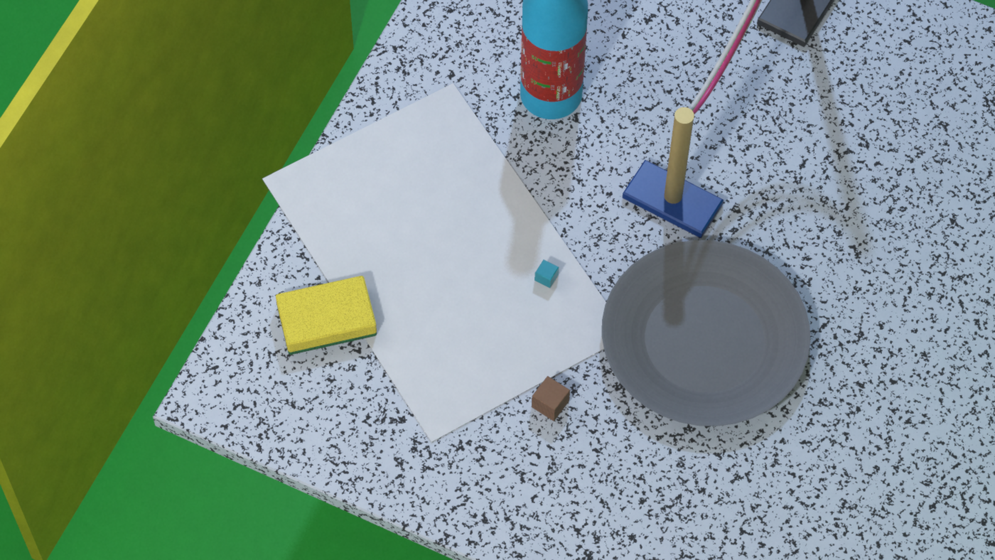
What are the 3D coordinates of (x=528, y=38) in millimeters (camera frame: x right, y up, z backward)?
(36, 280, -2871)

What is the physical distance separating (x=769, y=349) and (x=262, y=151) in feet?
3.597

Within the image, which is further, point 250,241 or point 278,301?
point 250,241

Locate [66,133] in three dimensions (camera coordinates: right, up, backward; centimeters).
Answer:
(-51.3, 17.5, -295.2)

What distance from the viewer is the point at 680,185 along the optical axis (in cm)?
289.4

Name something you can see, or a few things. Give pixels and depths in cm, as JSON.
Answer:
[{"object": "plate", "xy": [706, 332], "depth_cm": 285.8}, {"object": "sponge", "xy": [326, 315], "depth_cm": 283.8}]

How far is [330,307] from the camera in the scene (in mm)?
2843

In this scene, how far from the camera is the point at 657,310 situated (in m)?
2.871

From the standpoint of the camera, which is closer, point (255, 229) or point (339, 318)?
point (339, 318)

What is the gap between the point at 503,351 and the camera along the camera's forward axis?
2849mm

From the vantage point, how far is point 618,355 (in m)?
2.828

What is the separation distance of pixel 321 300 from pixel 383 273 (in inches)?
3.54

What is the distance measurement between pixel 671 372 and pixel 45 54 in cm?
80.6

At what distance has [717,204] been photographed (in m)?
2.928

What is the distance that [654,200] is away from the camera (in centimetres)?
293.0

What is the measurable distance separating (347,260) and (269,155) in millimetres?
844

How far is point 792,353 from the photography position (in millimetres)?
2832
